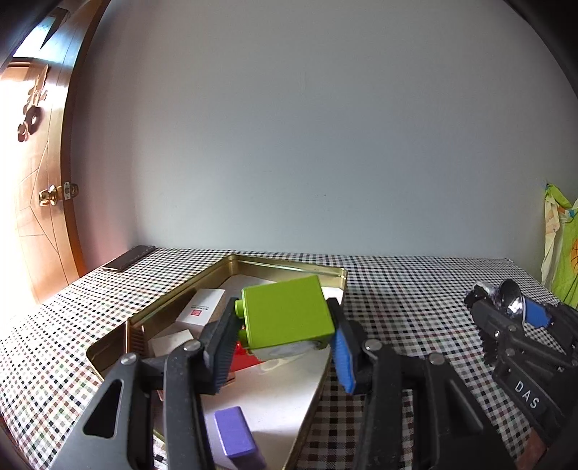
If this photo were rotated a quarter turn counterclockwise, would the dark phone end up above or below the green block seen at (288, 317)? Answer: below
If a strip of tape covers one side edge of the picture far enough to hide the dark phone but not the green block seen at (288, 317), which edge is it on: right or left? Answer: left
